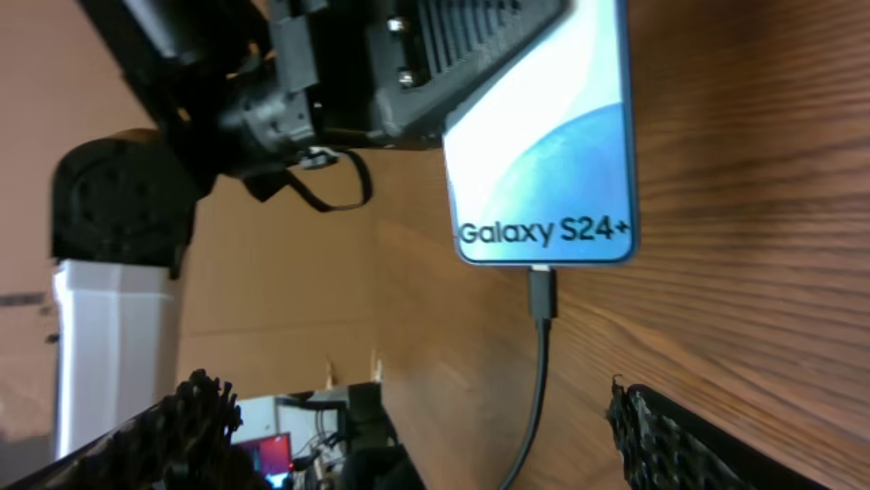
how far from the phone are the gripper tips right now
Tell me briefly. 114 millimetres, roughly.
